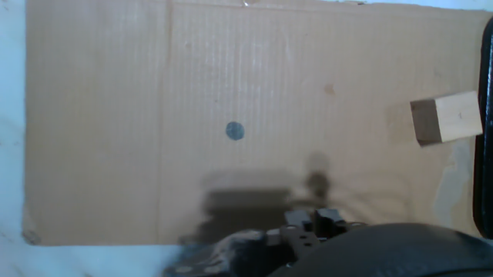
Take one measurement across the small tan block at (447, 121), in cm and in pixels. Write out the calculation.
True span ≈ 5.0 cm
Edges: (443, 95), (450, 140)
Span in the image = sqrt((450 - 443)^2 + (140 - 95)^2) = 46 px
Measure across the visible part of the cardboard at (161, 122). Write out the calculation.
True span ≈ 44.4 cm
Edges: (27, 122), (411, 122)
Span in the image = 411 - 27 = 384 px
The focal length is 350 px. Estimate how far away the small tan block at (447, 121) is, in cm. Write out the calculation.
Depth = focal length * true span / span in the image = 350 * 5.0 / 46 = 38.0 cm
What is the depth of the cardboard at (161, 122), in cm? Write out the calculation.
Depth = focal length * true span / span in the image = 350 * 44.4 / 384 = 40.5 cm
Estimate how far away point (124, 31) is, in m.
0.39
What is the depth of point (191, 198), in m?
0.40
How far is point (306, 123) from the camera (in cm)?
41.7
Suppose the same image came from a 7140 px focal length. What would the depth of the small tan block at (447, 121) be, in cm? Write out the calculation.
Depth = focal length * true span / span in the image = 7140 * 5.0 / 46 = 776.1 cm
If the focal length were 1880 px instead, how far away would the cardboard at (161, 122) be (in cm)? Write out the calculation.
Depth = focal length * true span / span in the image = 1880 * 44.4 / 384 = 217.4 cm
